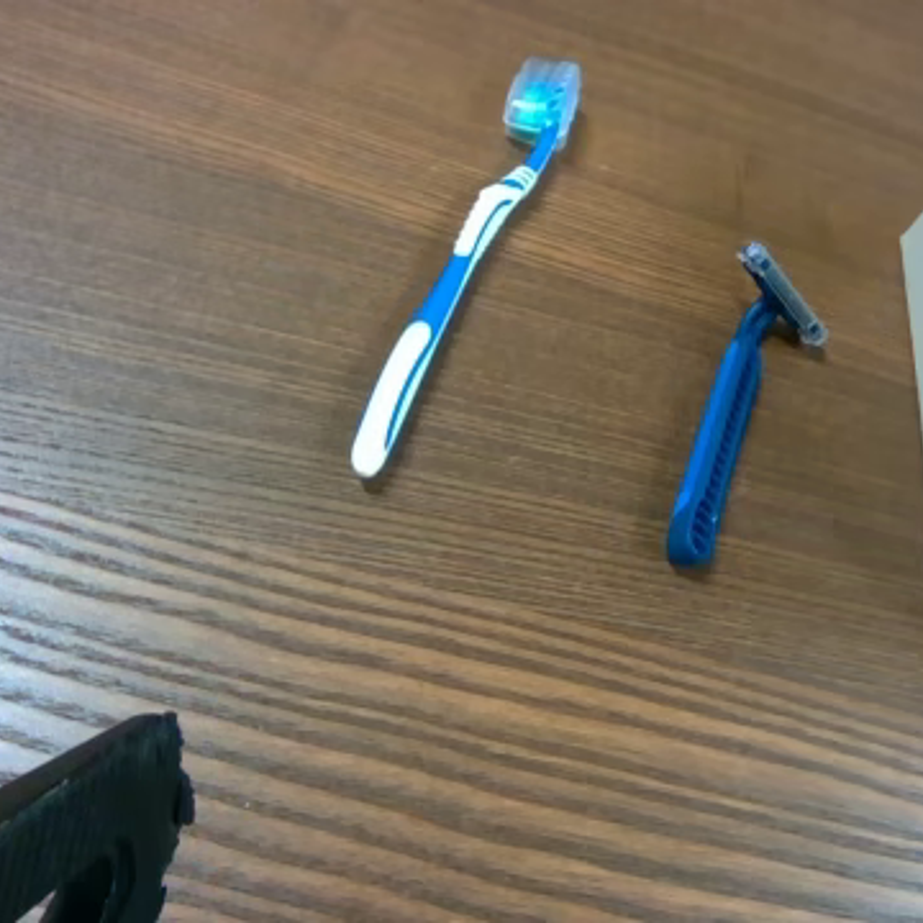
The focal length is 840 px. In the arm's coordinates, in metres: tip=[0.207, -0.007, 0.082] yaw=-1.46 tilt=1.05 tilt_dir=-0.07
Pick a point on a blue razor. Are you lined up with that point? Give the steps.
Blue razor: at (729, 424)
Spot straight below the gripper: (441, 861)
Offset right in the picture ~ 0.073 m
Offset up in the picture ~ 0.123 m
Picture right, in the arm's axes = (cos(yaw), sin(yaw)) = (cos(-1.46), sin(-1.46)) = (0.111, -0.994)
Picture up, in the arm's axes = (-sin(yaw), cos(yaw)) = (0.994, 0.111)
Move = offset right * picture right + offset up * picture up = 0.073 * (0.111, -0.994) + 0.123 * (0.994, 0.111) = (0.130, -0.059) m
New position = tip + move = (0.207, -0.007) + (0.130, -0.059) = (0.337, -0.066) m
Distance to move = sqrt(0.130**2 + (-0.059)**2) = 0.143 m
Lined up (within 0.02 m)? 0.143 >= 0.02, so no
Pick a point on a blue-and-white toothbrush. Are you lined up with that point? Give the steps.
Blue-and-white toothbrush: at (455, 285)
Spot straight below the gripper: (441, 861)
Offset right in the picture ~ -0.013 m
Offset up in the picture ~ 0.151 m
Picture right, in the arm's axes = (cos(yaw), sin(yaw)) = (cos(-1.46), sin(-1.46)) = (0.111, -0.994)
Picture up, in the arm's axes = (-sin(yaw), cos(yaw)) = (0.994, 0.111)
Move = offset right * picture right + offset up * picture up = -0.013 * (0.111, -0.994) + 0.151 * (0.994, 0.111) = (0.149, 0.030) m
New position = tip + move = (0.207, -0.007) + (0.149, 0.030) = (0.356, 0.023) m
Distance to move = sqrt(0.149**2 + 0.030**2) = 0.152 m
Lined up (within 0.02 m)? 0.152 >= 0.02, so no
